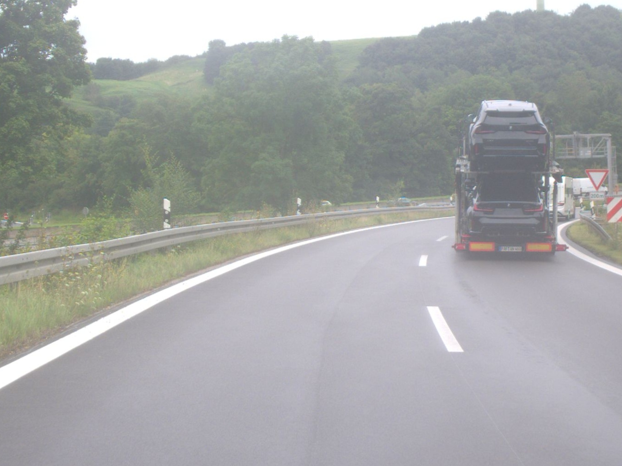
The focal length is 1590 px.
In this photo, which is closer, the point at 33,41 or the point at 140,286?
the point at 140,286

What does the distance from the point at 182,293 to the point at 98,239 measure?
1.97m

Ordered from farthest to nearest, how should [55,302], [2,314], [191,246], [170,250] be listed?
[191,246]
[170,250]
[55,302]
[2,314]

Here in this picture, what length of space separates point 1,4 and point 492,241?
12761 millimetres

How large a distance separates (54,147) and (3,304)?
21.5 metres

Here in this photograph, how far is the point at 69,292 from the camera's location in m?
17.8

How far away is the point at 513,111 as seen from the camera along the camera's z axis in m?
35.1

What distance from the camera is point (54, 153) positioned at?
36.4m

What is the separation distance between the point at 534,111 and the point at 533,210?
7.17 ft

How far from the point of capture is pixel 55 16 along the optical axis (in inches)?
1476

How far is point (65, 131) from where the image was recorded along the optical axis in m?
36.4

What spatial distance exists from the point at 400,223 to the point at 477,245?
36.9 meters

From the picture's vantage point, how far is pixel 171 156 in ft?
108

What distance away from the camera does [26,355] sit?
1484 cm

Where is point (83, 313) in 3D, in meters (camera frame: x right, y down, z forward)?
(-2.59, 0.91, 18.12)

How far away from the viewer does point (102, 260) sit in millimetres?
21286

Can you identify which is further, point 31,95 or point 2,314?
point 31,95

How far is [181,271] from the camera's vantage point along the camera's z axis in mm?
26570

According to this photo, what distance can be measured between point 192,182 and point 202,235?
1.10m

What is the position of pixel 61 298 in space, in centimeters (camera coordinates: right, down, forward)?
(-276, 72, 1757)

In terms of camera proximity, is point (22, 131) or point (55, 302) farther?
point (22, 131)

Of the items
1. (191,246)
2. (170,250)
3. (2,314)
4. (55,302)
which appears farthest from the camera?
(191,246)

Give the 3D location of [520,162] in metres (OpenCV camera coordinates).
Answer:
(4.67, -1.58, 35.45)
